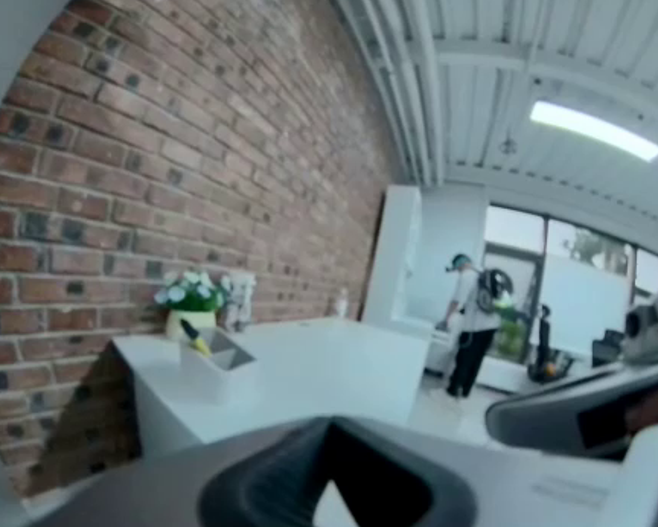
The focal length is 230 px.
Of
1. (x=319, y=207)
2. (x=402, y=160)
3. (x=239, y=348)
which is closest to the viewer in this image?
(x=239, y=348)

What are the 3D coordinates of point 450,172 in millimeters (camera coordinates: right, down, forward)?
(1621, -1271, 2899)

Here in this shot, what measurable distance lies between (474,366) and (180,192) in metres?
2.64

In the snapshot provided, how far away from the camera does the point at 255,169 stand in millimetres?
736

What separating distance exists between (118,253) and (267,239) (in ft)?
1.63

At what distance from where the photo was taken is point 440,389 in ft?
7.11

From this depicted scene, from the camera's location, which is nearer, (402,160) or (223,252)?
(223,252)

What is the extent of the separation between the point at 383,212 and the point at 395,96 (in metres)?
0.99

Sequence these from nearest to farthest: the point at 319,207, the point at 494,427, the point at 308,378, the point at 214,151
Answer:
the point at 494,427, the point at 308,378, the point at 214,151, the point at 319,207

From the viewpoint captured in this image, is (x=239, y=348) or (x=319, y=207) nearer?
(x=239, y=348)

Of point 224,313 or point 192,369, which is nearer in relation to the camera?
point 192,369

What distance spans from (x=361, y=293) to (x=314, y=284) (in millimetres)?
840

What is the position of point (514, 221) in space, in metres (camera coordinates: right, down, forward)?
(2.497, -0.658, 2.681)

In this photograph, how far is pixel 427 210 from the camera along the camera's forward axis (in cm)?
297.6

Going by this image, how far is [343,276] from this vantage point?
152.7 centimetres

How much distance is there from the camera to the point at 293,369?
1.584 ft

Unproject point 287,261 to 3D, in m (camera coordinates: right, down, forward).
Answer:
(-0.176, -0.012, 0.965)

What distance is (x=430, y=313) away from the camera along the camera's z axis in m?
2.75

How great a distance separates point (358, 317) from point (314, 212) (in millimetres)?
1182

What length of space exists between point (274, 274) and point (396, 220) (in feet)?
4.39

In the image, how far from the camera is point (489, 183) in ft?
8.84

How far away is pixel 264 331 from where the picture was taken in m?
0.76

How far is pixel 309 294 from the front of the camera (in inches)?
46.15
